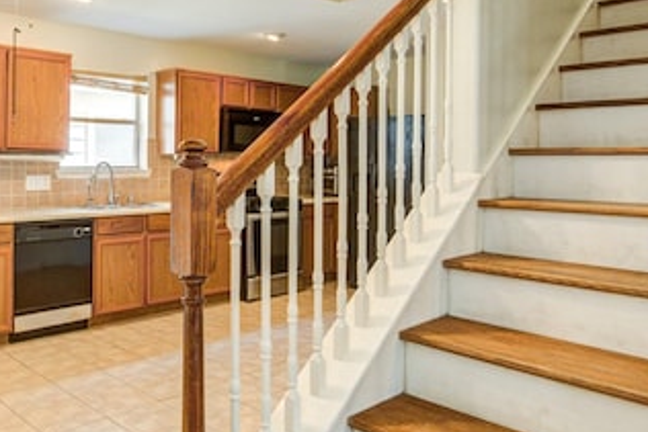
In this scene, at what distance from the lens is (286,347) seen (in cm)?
391

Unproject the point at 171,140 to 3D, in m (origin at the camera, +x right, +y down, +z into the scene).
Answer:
(-1.43, -0.71, 5.25)

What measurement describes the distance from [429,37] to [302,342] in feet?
7.62

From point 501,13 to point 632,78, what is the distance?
68 cm

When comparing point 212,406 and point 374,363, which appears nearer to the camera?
point 374,363

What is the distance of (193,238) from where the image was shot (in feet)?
4.20

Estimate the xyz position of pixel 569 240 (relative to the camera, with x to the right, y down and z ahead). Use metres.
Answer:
(0.78, 0.07, 2.10)

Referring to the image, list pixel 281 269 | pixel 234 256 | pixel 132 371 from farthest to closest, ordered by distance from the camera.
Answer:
1. pixel 281 269
2. pixel 132 371
3. pixel 234 256

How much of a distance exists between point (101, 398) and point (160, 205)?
2.25 m

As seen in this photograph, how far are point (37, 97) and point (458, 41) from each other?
323 cm

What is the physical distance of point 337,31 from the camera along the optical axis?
17.2 feet

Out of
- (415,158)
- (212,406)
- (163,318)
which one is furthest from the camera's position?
(163,318)

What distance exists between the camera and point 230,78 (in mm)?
5624

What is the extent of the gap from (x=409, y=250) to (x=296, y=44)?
13.7 ft

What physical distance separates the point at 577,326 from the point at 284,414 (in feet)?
2.88

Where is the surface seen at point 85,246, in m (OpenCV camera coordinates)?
(-1.82, 0.24, 4.25)

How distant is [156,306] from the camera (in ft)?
15.9

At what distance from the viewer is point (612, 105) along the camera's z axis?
8.11 feet

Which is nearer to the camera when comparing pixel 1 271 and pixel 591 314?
pixel 591 314

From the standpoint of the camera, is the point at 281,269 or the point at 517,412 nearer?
the point at 517,412

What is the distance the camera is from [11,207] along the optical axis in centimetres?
427

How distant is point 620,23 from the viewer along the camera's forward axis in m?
3.09

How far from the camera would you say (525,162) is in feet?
8.02
